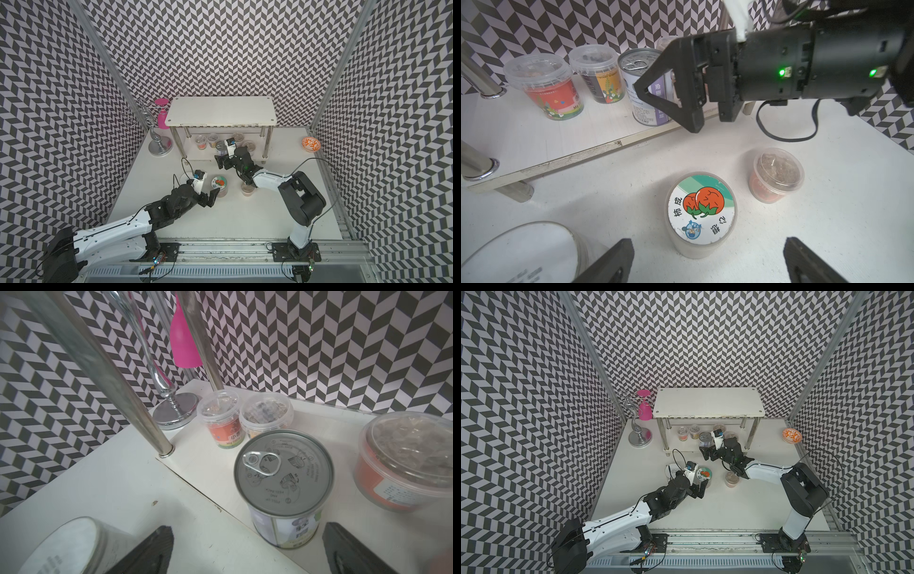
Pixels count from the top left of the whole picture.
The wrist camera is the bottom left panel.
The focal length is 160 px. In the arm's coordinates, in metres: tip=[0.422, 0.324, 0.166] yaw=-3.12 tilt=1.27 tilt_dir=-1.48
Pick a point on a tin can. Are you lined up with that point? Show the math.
Tin can: pixel (282, 471)
Going straight down, the gripper lands at: (264, 572)
Error right in the picture ≈ 0.033 m
Error up in the picture ≈ 0.041 m
Picture right, in the arm's axes = (cos(yaw), sin(yaw)) = (cos(-3.12), sin(-3.12)) = (-1.000, -0.022)
Picture up, in the arm's axes = (-sin(yaw), cos(yaw)) = (0.022, -1.000)
Move = error right × picture right + error up × picture up = 0.033 × (-1.000, -0.022) + 0.041 × (0.022, -1.000) = (-0.032, -0.042) m
Goal = tip + move = (0.422, 0.324) + (-0.032, -0.042) = (0.390, 0.282) m
Length of the move = √((-0.032)² + (-0.042)²) = 0.053 m
Lined up (within 0.02 m)? 0.053 ≥ 0.02, so no
